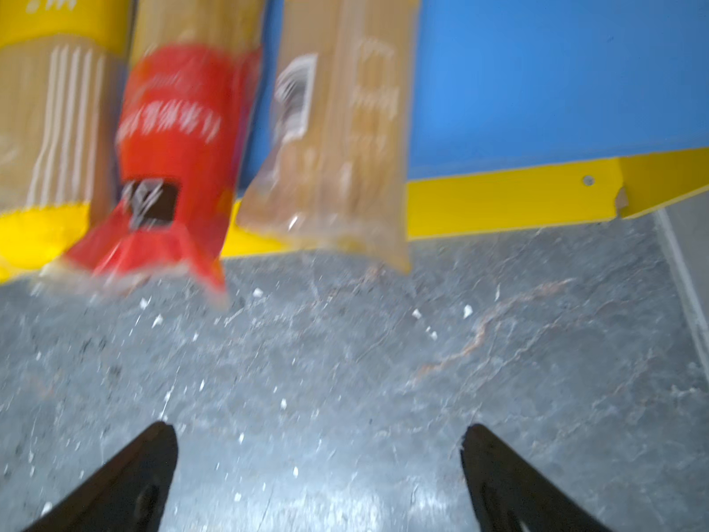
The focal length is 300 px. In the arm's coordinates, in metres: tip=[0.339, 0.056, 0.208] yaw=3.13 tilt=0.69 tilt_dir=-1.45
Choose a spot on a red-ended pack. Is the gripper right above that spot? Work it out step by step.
Red-ended pack: at (191, 91)
Going straight down, the gripper lands at: (338, 368)
Gap right in the picture ≈ -0.056 m
Gap up in the picture ≈ 0.128 m
Picture right, in the arm's axes = (cos(yaw), sin(yaw)) = (cos(3.13), sin(3.13)) = (-1.000, 0.012)
Picture up, in the arm's axes = (-sin(yaw), cos(yaw)) = (-0.012, -1.000)
Move = gap right × picture right + gap up × picture up = -0.056 × (-1.000, 0.012) + 0.128 × (-0.012, -1.000) = (0.054, -0.129) m
Goal = tip + move = (0.339, 0.056) + (0.054, -0.129) = (0.393, -0.073) m
Distance to move = √(0.054² + (-0.129)²) = 0.140 m
Lined up (within 0.02 m)? 0.140 ≥ 0.02, so no
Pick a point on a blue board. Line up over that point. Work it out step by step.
Blue board: at (548, 82)
Going straight down, the gripper lands at: (338, 368)
Gap right in the picture ≈ 0.125 m
Gap up in the picture ≈ 0.157 m
Picture right, in the arm's axes = (cos(yaw), sin(yaw)) = (cos(3.13), sin(3.13)) = (-1.000, 0.012)
Picture up, in the arm's axes = (-sin(yaw), cos(yaw)) = (-0.012, -1.000)
Move = gap right × picture right + gap up × picture up = 0.125 × (-1.000, 0.012) + 0.157 × (-0.012, -1.000) = (-0.127, -0.155) m
Goal = tip + move = (0.339, 0.056) + (-0.127, -0.155) = (0.212, -0.099) m
Distance to move = √((-0.127)² + (-0.155)²) = 0.200 m
Lined up already (within 0.02 m)? 0.200 ≥ 0.02, so no
